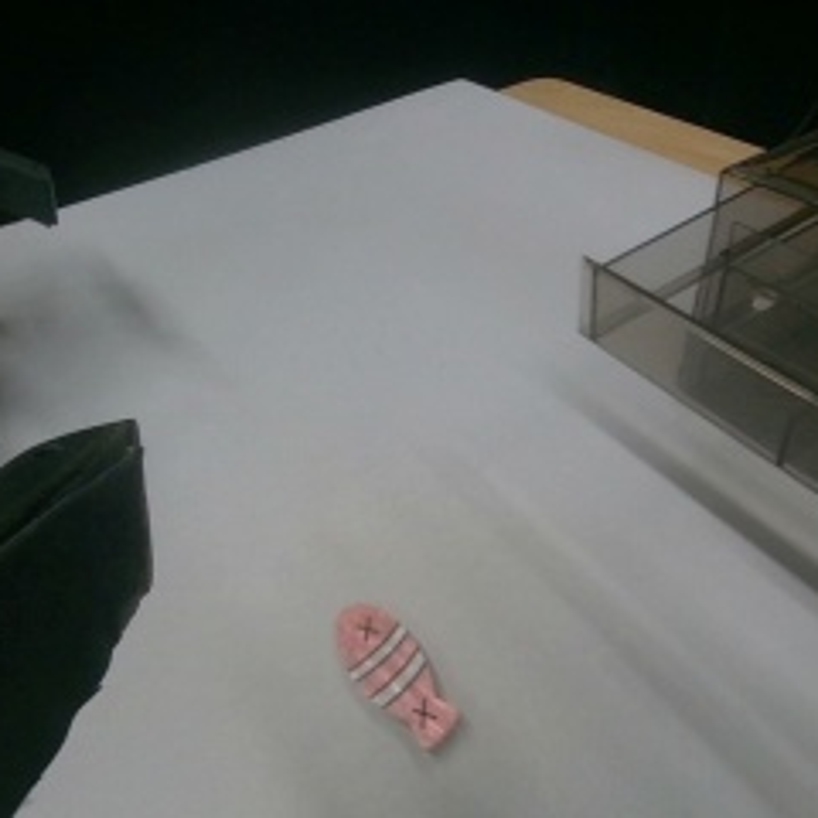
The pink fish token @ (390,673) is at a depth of 24cm.
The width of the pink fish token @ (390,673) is 2cm.
